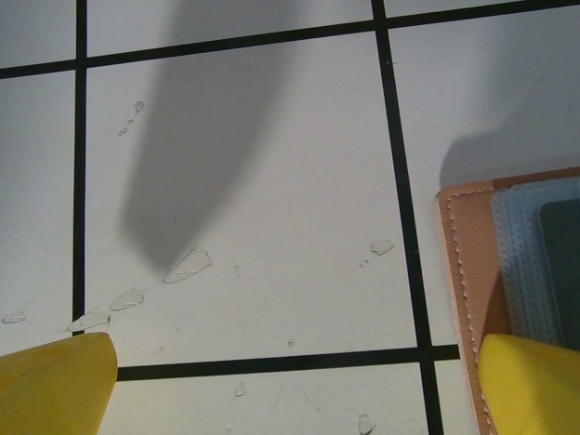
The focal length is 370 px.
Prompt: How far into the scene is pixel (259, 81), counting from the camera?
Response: roughly 4.6 inches

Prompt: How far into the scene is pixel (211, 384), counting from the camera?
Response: roughly 4.1 inches

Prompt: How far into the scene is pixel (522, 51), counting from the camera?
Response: roughly 4.3 inches

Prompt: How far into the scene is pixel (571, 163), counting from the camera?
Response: roughly 4.1 inches

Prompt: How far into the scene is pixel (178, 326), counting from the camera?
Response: roughly 4.2 inches

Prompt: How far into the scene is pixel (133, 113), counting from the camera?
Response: roughly 4.7 inches

